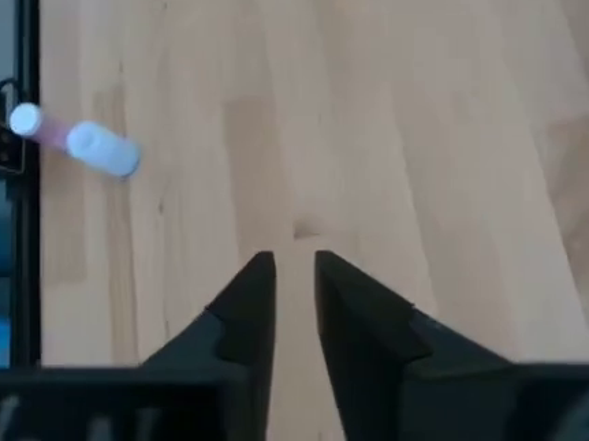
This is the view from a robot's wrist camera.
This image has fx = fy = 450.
How far does the hand have to reach forward to get level with the tiny white-capped plastic bottle? Use a full sentence.
Answer: In the pointing direction, the distance still to close between the jaws and the tiny white-capped plastic bottle is 0.255 meters.
Which side of the fingers is the tiny white-capped plastic bottle on, and how far over? Use a full sentence.
Answer: Measured sideways from the fingers, the position of the tiny white-capped plastic bottle is 0.134 meters to the left.
